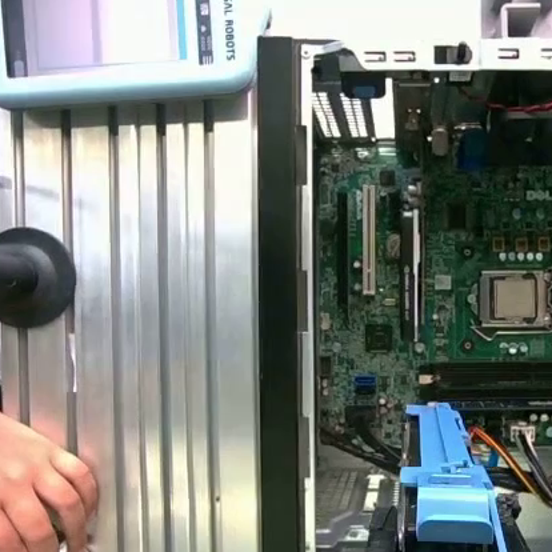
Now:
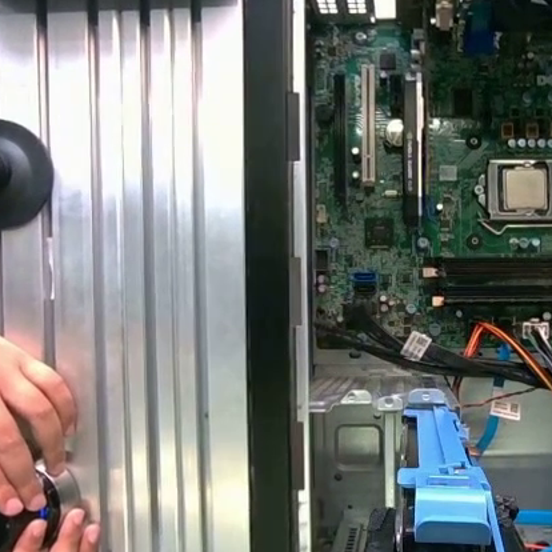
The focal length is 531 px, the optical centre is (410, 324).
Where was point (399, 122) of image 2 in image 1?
[397, 236]
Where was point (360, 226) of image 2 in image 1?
[361, 331]
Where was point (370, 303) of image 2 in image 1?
[369, 406]
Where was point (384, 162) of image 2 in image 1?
[384, 272]
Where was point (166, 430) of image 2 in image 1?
[180, 515]
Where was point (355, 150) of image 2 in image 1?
[356, 262]
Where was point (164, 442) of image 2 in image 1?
[179, 526]
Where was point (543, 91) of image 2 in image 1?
[532, 206]
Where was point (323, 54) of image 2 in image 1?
[327, 170]
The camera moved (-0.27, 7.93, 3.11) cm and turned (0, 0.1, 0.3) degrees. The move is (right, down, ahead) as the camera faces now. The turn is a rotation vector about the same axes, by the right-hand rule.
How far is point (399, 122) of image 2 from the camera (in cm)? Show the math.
In image 1: (397, 236)
Lens distortion: small
Without the rotation = (397, 236) rotated by (0, -0.1, -0.3) degrees = (396, 236)
Disparity in y = 236 − 122 = 114 px
Pixels from centre = 236 − 324 = -88 px
Depth = (focal length × move down − pixels from centre × move ahead) ÷ disparity = (531 × 7.93 − (-88) × 3.11) ÷ 114 = (4210.83 − (-273.68)) ÷ 114 = 4484.51 ÷ 114 = 39.3 cm
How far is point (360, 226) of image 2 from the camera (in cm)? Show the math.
In image 1: (361, 331)
Lens distortion: small
Without the rotation = (361, 331) rotated by (0, -0.1, -0.3) degrees = (360, 331)
Disparity in y = 331 − 226 = 105 px
Pixels from centre = 331 − 324 = 7 px
Depth = (focal length × move down − pixels from centre × move ahead) ÷ disparity = (531 × 7.93 − 7 × 3.11) ÷ 105 = (4210.83 − 21.77) ÷ 105 = 4189.06 ÷ 105 = 39.9 cm
